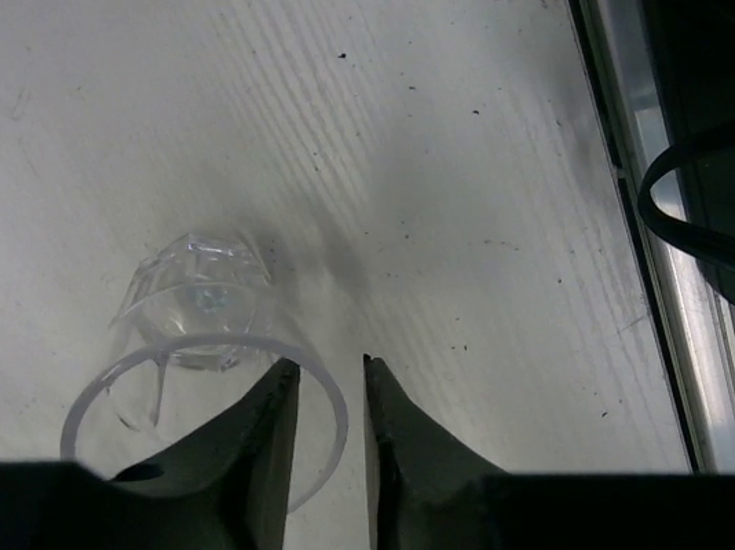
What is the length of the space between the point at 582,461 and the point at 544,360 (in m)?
0.045

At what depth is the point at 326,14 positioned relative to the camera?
15.2cm

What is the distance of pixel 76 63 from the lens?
166 mm

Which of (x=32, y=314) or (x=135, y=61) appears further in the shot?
(x=32, y=314)

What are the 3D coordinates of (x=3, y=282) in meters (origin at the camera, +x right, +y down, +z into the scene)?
(-0.139, 0.003, 0.200)

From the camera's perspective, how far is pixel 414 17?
0.149 metres

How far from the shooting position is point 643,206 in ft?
0.459

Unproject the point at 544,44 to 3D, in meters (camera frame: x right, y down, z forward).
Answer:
(0.048, -0.062, 0.148)

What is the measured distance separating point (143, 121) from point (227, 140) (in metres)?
0.028

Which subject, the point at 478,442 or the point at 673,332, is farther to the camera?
the point at 478,442

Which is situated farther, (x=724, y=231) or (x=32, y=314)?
(x=32, y=314)

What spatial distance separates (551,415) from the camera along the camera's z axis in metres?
0.188

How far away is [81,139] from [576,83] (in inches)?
6.03

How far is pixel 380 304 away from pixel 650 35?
0.348 ft

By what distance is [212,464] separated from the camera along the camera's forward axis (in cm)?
7.6

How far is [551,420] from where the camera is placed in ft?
0.621

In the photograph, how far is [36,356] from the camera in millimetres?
211
